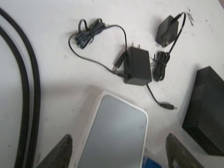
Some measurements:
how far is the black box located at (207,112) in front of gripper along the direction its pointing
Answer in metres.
Around 0.10 m forward.
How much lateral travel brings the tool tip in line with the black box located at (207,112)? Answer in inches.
Should be 6 in to the right.
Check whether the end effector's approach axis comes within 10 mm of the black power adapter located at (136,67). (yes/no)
No.
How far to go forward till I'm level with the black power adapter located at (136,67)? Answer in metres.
Still 0.10 m.
